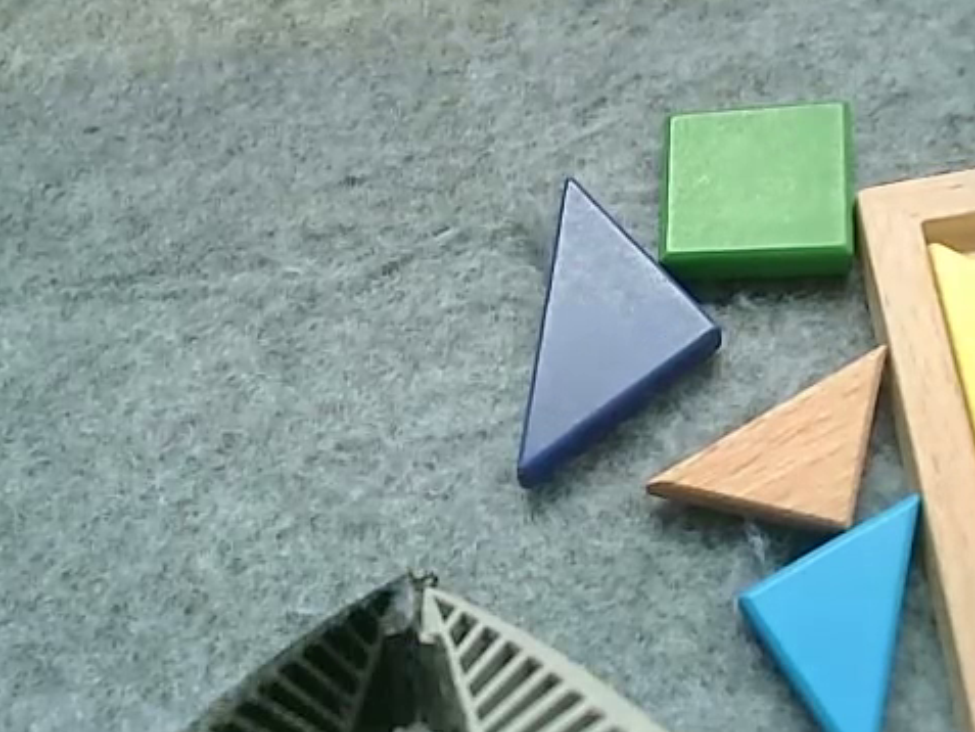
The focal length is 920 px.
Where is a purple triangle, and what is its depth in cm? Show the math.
Location: (606, 334)
Endpoints: (539, 331), (705, 359)
Size in pixels = √((705 - 539)² + (359 - 331)²) = 168 px
Physical size ≈ 3.1 cm
Depth = focal length · physical size / size in pixels = 920 · 3.1 / 168 = 17.0 cm
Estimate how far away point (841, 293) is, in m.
0.173
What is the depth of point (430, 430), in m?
0.186
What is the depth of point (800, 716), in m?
0.151
